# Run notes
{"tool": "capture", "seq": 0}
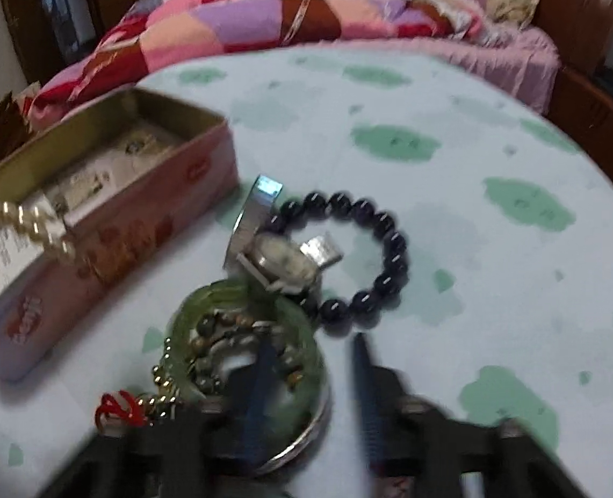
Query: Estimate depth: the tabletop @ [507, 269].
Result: Looks like 15.6 cm.
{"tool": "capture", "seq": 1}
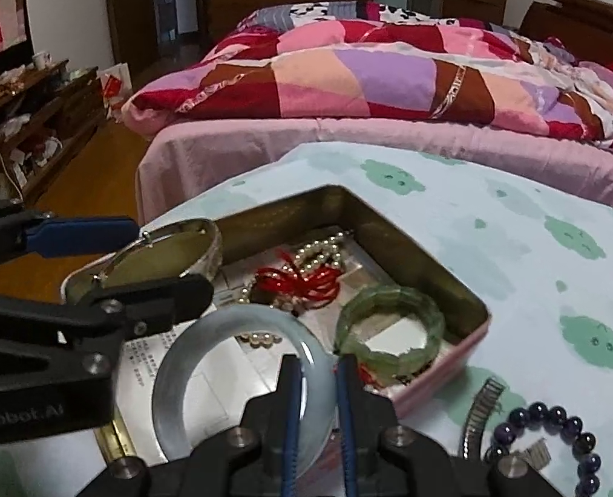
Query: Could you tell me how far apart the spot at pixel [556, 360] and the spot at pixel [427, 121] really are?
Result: Roughly 76.7 cm in a straight line.
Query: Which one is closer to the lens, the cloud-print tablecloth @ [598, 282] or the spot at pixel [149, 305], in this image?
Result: That's the spot at pixel [149, 305].
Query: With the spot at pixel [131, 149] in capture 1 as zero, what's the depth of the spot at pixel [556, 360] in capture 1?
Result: Depth difference is -159.0 cm.
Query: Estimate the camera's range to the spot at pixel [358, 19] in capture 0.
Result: Close to 82.4 cm.
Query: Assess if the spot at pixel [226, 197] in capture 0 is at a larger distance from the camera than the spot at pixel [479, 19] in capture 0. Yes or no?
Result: no
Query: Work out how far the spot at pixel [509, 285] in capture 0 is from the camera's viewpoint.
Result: I'd estimate 15.0 cm.
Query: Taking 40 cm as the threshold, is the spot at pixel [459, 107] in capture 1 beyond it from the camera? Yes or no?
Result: yes
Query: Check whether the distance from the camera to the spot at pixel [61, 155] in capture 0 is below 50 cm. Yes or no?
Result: yes
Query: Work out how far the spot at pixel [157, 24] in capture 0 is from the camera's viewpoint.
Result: It's roughly 72.9 cm from the lens.
